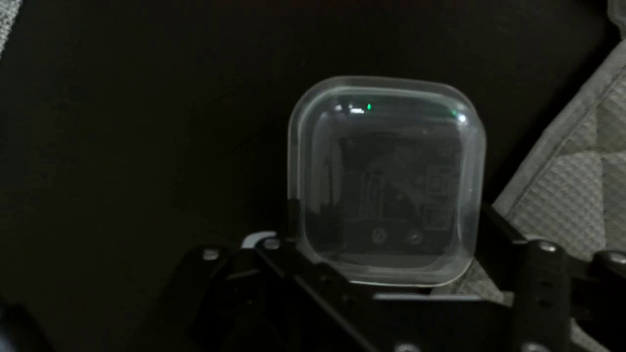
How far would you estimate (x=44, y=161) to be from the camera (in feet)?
0.555

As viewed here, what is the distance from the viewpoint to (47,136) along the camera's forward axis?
0.168 metres

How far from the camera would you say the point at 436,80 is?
0.170m

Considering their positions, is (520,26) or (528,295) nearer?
(528,295)

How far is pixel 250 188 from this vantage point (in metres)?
0.173

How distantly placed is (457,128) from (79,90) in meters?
0.169

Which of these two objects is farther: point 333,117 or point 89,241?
point 89,241

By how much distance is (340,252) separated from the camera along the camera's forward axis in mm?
157

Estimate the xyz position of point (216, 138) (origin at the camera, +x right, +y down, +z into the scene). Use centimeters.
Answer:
(-4.7, -1.9, 17.0)

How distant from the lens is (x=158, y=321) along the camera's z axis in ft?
0.276

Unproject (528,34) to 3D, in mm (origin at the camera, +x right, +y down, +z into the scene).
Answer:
(99, -67, 168)

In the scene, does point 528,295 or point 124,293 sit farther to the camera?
point 124,293

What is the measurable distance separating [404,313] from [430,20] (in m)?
0.135

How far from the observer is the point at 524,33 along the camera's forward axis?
0.552 feet

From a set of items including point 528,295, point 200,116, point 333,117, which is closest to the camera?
point 528,295

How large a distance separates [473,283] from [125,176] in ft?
0.578

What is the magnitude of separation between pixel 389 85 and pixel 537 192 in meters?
0.092

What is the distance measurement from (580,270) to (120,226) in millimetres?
189

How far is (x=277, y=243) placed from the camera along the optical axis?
11.9cm

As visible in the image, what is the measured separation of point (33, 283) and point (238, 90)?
0.452 feet

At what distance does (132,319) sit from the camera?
0.588 feet

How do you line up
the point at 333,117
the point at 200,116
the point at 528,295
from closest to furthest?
1. the point at 528,295
2. the point at 333,117
3. the point at 200,116

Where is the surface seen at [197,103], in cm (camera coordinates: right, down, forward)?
(-5.6, -3.5, 16.8)
